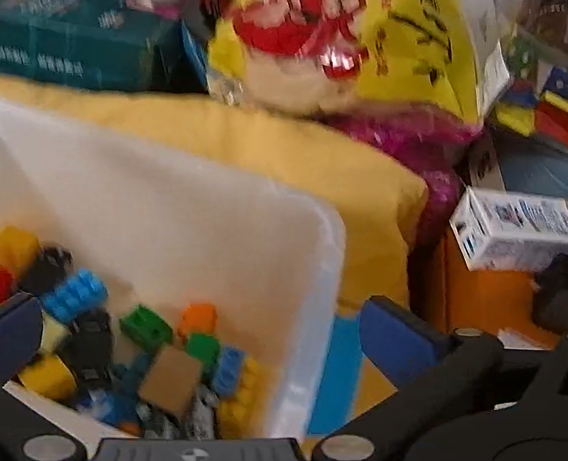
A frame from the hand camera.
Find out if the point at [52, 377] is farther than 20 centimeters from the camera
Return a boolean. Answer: true
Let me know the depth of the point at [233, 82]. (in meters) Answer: Its depth is about 0.431 meters.
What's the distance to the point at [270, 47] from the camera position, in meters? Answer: Around 0.403 meters.
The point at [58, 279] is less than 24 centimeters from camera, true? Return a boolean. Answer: false
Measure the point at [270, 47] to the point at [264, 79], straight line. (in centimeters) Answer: I get 2.8 centimeters.
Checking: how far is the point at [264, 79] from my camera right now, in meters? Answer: The point at [264, 79] sits about 0.419 meters away.
